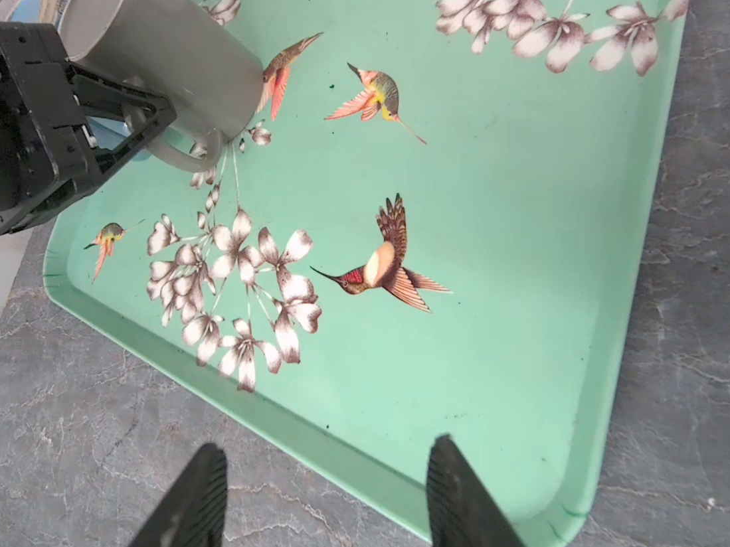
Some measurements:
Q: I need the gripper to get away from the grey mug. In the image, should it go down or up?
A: down
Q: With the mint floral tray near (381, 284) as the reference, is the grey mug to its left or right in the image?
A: left
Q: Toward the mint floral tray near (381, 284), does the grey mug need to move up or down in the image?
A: down
